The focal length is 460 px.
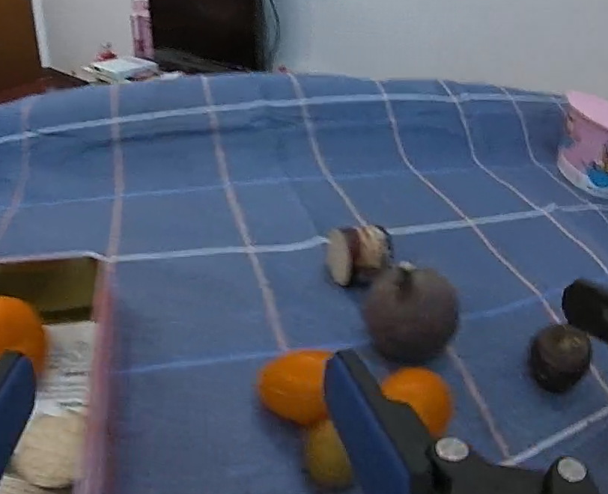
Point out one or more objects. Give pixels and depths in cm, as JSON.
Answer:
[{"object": "box", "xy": [101, 400], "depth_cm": 14.7}]

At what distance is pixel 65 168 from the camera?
0.357 metres

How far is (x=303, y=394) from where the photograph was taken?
178 millimetres

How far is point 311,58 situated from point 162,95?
51.67 inches

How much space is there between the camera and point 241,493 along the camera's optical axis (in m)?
0.160

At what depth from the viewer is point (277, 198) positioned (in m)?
0.354

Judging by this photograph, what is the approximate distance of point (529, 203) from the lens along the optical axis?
15.11 inches

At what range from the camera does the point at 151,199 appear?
0.340m

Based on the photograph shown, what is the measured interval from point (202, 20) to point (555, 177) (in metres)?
1.627

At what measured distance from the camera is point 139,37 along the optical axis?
6.875ft

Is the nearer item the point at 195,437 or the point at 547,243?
the point at 195,437

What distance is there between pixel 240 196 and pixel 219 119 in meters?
0.092

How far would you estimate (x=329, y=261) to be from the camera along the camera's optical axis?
283 mm

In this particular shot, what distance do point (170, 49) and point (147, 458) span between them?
6.755ft

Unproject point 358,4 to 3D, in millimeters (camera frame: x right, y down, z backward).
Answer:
(220, -775, -1345)

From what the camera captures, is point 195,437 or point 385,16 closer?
point 195,437

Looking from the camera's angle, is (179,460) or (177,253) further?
(177,253)

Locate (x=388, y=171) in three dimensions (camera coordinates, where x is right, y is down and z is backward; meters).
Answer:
(0.079, -0.067, -0.411)
